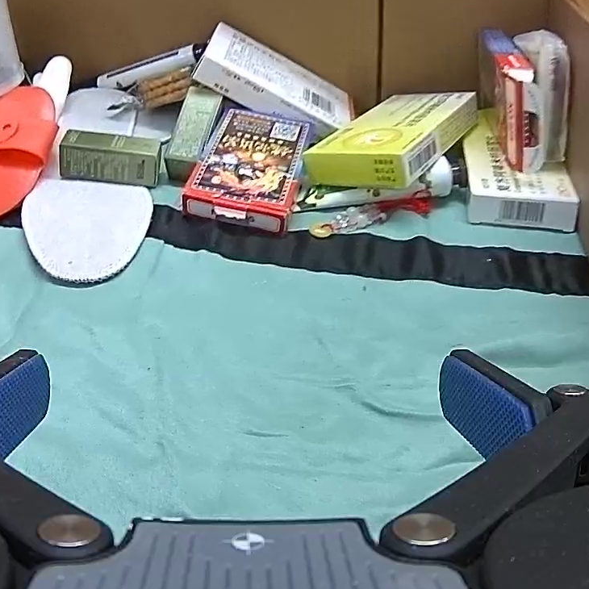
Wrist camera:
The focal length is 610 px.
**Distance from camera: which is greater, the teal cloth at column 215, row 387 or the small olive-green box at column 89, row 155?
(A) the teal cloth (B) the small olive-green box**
(B) the small olive-green box

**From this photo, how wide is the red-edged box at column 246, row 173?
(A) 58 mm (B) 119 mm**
(A) 58 mm

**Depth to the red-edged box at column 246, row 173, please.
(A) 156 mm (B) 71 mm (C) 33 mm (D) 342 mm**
(D) 342 mm

